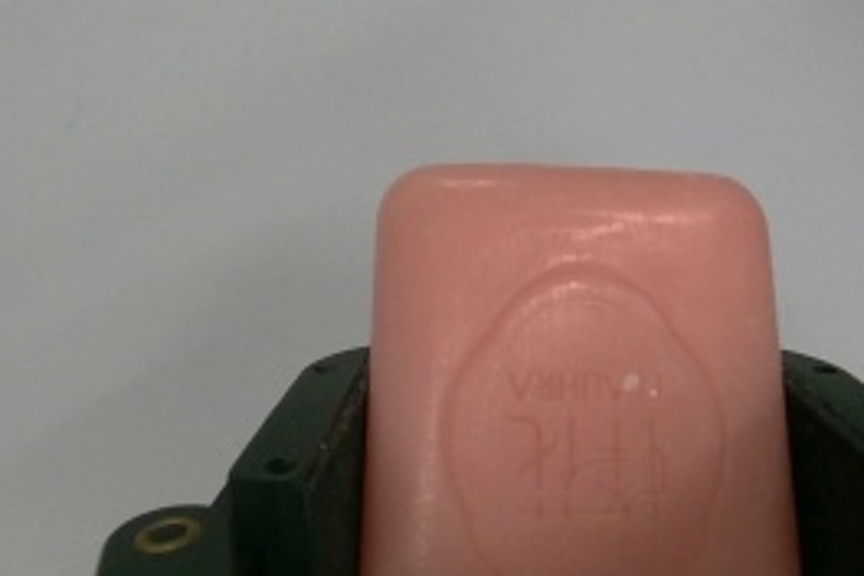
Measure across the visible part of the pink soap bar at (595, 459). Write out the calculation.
Physical size ≈ 4.7 cm
Endpoints: (368, 459), (787, 459)
Apparent size = 787 − 368 = 419 px
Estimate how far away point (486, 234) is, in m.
0.082
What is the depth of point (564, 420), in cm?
7.6
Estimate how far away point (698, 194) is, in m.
0.085
